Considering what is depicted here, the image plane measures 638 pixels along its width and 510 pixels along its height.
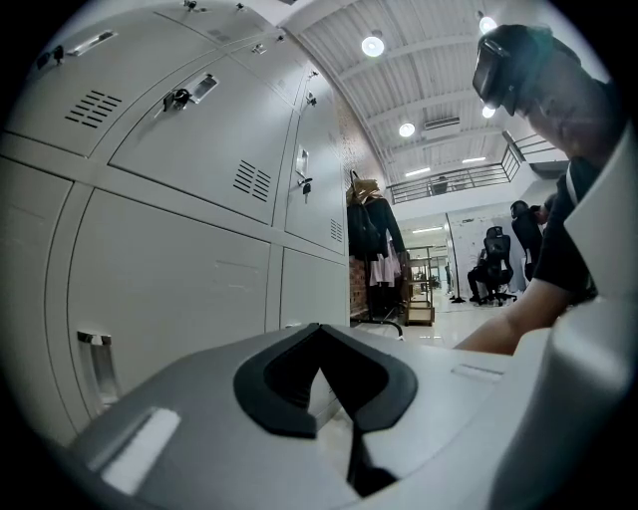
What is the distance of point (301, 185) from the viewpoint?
1.142ft

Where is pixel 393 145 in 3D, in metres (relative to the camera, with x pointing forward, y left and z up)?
(3.799, -2.279, 3.354)

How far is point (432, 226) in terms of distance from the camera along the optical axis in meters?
3.601

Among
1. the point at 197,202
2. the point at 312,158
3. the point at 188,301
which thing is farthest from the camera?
the point at 312,158

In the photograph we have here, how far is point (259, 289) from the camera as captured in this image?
0.739 ft

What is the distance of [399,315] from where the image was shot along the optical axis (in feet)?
5.740

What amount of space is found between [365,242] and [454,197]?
169.19 inches

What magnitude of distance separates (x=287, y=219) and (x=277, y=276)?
0.381 feet

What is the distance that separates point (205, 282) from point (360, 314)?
169.0cm

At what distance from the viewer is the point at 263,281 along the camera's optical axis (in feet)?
0.764

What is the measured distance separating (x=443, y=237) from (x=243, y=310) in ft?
15.542

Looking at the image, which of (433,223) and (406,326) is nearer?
(406,326)

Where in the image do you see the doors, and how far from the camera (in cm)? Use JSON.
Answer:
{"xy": [179, 279], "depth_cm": 13.6}

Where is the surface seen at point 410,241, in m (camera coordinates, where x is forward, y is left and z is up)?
(3.938, -2.602, 0.356)

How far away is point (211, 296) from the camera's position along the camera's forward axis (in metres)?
0.165

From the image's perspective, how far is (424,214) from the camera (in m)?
3.692

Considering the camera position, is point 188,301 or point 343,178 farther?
point 343,178

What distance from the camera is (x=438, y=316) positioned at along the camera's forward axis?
1.593 metres
